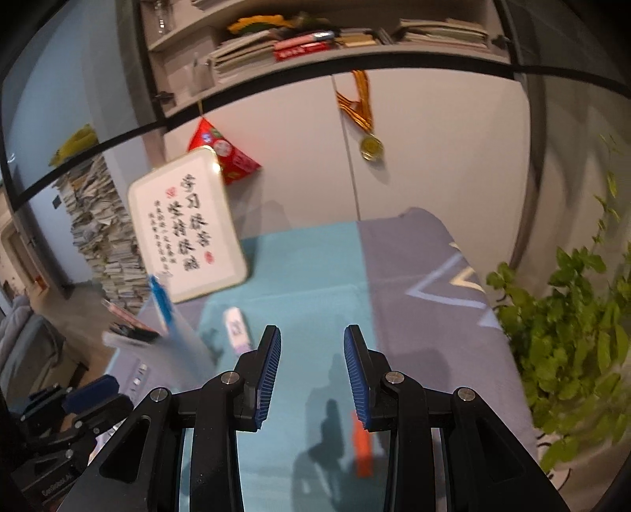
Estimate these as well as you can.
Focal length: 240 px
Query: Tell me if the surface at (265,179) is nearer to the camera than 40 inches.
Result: Yes
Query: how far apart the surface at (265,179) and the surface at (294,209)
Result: 4.7 inches
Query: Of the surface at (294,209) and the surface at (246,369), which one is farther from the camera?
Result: The surface at (294,209)
